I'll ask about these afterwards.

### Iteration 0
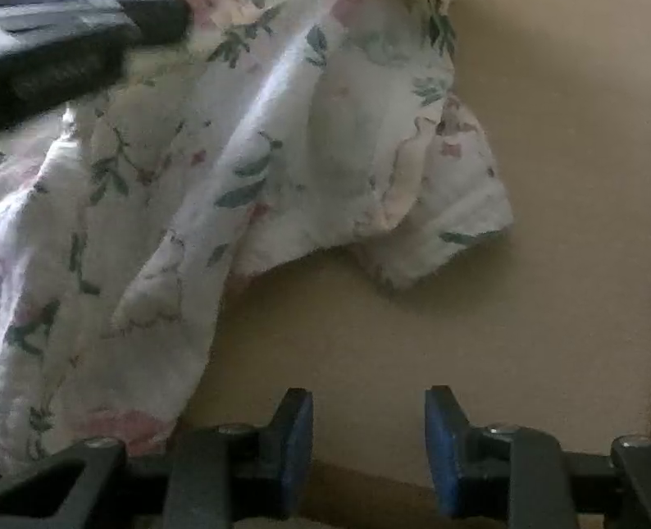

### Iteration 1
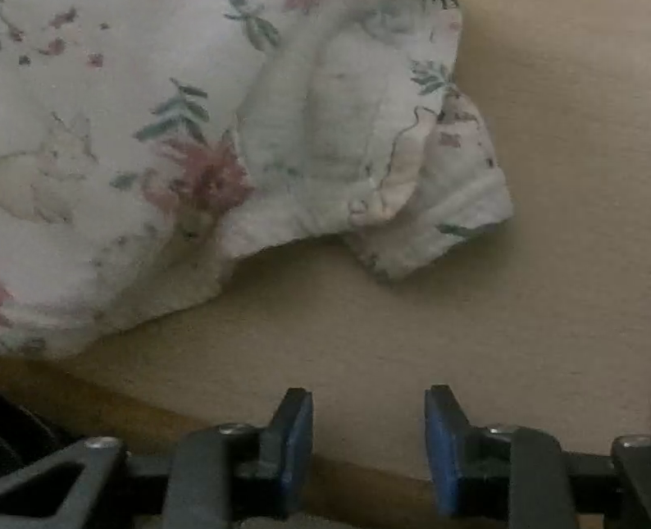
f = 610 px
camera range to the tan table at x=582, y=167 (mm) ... 196
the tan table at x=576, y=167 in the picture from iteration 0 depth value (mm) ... 201
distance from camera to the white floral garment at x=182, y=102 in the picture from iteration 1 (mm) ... 167
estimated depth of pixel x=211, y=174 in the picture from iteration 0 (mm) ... 188
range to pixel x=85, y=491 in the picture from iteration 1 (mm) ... 74
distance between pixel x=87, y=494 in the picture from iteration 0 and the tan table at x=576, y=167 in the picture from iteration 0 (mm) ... 186
